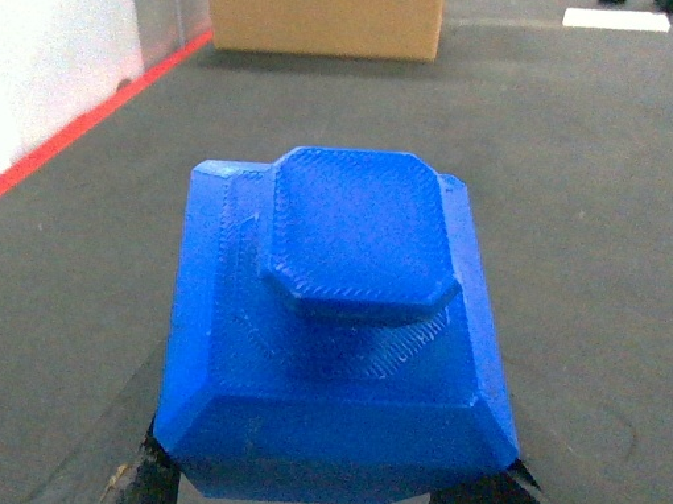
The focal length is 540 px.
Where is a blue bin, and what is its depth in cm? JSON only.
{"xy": [334, 367], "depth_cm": 6.5}
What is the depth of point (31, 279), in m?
0.503
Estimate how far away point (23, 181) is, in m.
0.670
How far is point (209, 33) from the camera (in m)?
1.286
